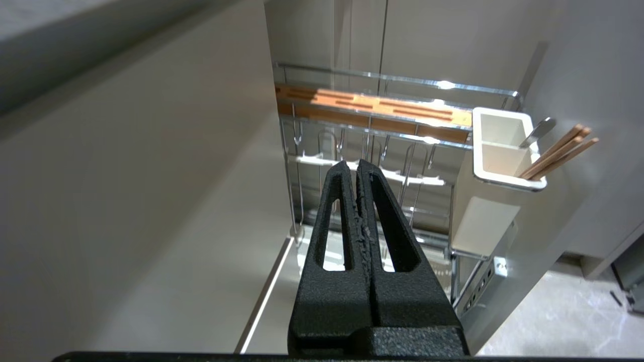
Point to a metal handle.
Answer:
(538, 131)

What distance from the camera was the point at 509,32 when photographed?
1.908ft

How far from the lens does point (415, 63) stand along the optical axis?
66.7 cm

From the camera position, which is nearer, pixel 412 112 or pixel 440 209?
pixel 412 112

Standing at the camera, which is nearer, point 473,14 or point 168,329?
point 168,329

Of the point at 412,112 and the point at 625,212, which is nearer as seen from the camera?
the point at 412,112

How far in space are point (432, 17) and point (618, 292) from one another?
902mm

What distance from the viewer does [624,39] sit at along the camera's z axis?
33.8 centimetres

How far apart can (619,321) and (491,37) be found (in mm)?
800

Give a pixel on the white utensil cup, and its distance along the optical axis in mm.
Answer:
[495,151], 456 mm

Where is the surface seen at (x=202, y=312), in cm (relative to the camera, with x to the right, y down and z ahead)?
(-11.2, 11.6, 30.4)

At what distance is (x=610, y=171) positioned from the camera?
315 millimetres

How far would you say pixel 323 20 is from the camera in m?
0.582

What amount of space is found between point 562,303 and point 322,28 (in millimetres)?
921

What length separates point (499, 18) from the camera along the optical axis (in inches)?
22.52

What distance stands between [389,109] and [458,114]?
0.344 feet

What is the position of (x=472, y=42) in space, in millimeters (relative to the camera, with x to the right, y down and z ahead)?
(282, -273, 610)

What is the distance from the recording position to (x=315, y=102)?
1.763 feet

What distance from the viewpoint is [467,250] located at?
51.3 cm
